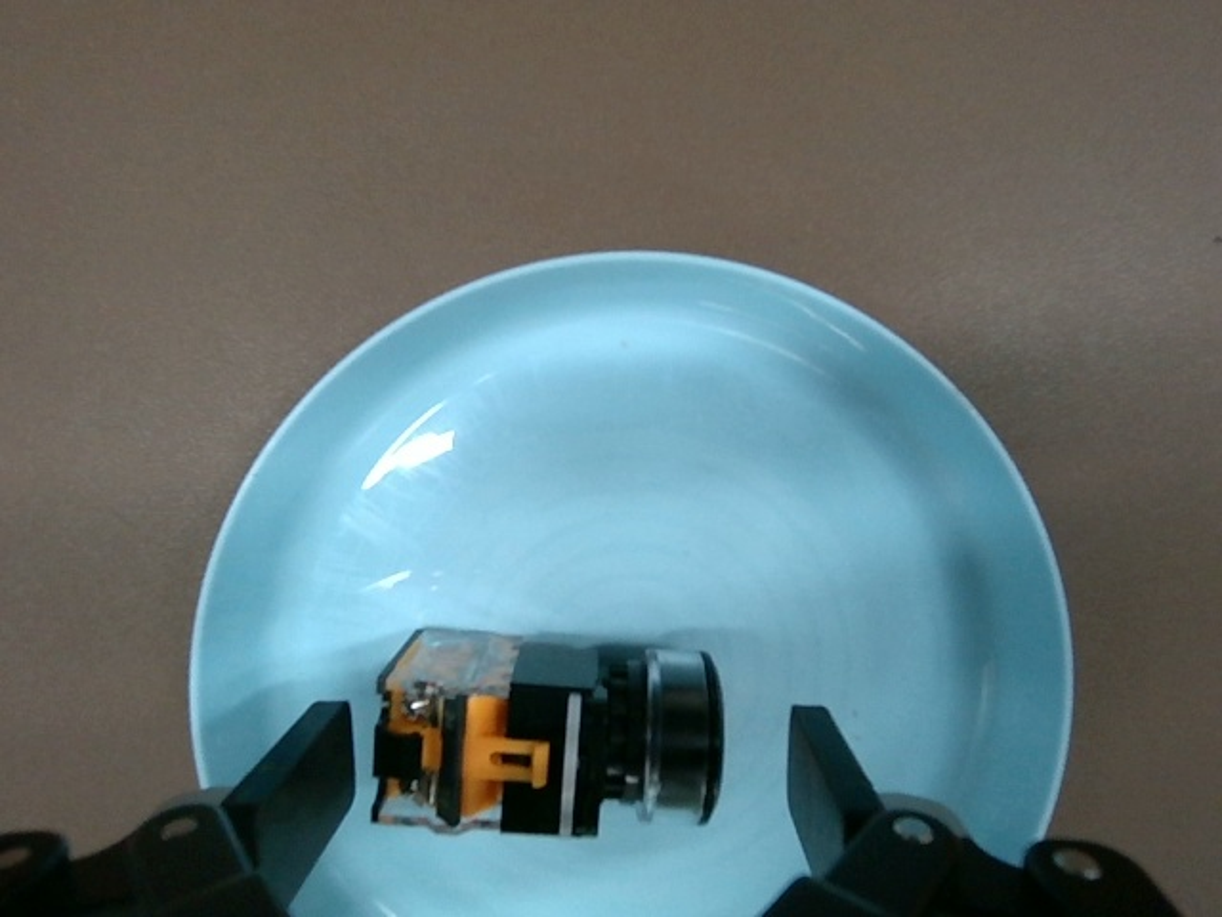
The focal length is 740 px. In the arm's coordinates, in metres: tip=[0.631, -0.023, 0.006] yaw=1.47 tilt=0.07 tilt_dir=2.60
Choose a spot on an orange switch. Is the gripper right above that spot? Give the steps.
Orange switch: pixel (554, 765)
Spot straight below the gripper: (570, 746)
Offset right in the picture ≈ -0.002 m
Offset up in the picture ≈ 0.007 m (measured in the arm's xy plane; from this camera angle, the point appears below the landing spot)
Picture right, in the arm's axes = (cos(yaw), sin(yaw)) = (cos(1.47), sin(1.47)) = (0.101, 0.995)
Picture up, in the arm's axes = (-sin(yaw), cos(yaw)) = (-0.995, 0.101)
Move = offset right × picture right + offset up × picture up = -0.002 × (0.101, 0.995) + 0.007 × (-0.995, 0.101) = (-0.007, -0.001) m
Goal = tip + move = (0.631, -0.023) + (-0.007, -0.001) = (0.624, -0.024) m
Distance to move = √((-0.007)² + (-0.001)²) = 0.007 m
Lined up (within 0.02 m)? 0.007 < 0.02, so yes
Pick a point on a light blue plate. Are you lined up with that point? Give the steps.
Light blue plate: pixel (631, 478)
Spot straight below the gripper: (570, 746)
Offset right in the picture ≈ 0.015 m
Offset up in the picture ≈ 0.060 m
Picture right, in the arm's axes = (cos(yaw), sin(yaw)) = (cos(1.47), sin(1.47)) = (0.101, 0.995)
Picture up, in the arm's axes = (-sin(yaw), cos(yaw)) = (-0.995, 0.101)
Move = offset right × picture right + offset up × picture up = 0.015 × (0.101, 0.995) + 0.060 × (-0.995, 0.101) = (-0.058, 0.021) m
Goal = tip + move = (0.631, -0.023) + (-0.058, 0.021) = (0.573, -0.002) m
Distance to move = √((-0.058)² + 0.021²) = 0.062 m
Lined up (within 0.02 m)? 0.062 ≥ 0.02, so no
